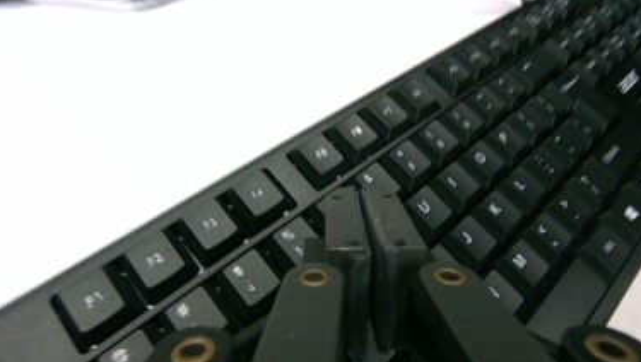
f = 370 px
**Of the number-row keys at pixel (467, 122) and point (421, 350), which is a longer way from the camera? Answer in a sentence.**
Given the number-row keys at pixel (467, 122) and point (421, 350), the farther one from the lens is the number-row keys at pixel (467, 122).

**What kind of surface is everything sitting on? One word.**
Table

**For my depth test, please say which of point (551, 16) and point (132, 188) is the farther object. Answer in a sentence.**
Between point (132, 188) and point (551, 16), the one that lies farther from the camera is point (551, 16).

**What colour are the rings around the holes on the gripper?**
Brass or gold

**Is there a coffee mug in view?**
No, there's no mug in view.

